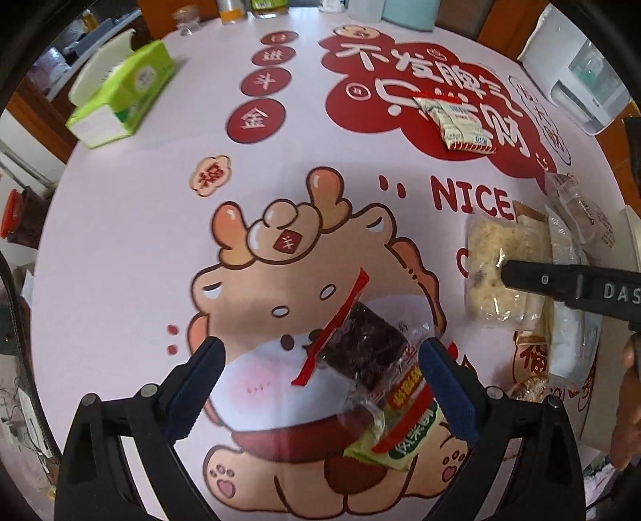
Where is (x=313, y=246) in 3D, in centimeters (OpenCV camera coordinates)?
(-0.4, -1.7, 16.2)

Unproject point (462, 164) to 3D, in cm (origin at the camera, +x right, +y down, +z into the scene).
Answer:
(13.2, -9.8, 18.2)

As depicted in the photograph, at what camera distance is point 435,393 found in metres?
0.088

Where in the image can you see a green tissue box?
[124, 92]

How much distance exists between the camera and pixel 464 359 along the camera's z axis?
147 millimetres

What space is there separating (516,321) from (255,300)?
0.626 ft

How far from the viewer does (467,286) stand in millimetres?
158

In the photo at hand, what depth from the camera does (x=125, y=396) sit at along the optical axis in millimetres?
135

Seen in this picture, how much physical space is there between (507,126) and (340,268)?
29.6 centimetres

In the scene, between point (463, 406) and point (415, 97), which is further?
point (415, 97)

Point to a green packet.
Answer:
[401,431]

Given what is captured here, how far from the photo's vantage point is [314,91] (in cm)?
19.7

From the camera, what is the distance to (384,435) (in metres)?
0.118

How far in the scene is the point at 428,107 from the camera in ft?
0.607

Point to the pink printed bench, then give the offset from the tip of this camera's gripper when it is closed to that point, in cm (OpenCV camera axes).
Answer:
[120,225], offset (-17.7, -7.6, 3.4)

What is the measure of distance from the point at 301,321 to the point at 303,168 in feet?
0.367

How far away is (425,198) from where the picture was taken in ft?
0.566

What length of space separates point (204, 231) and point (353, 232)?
10.6 cm

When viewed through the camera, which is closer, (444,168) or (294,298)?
(294,298)
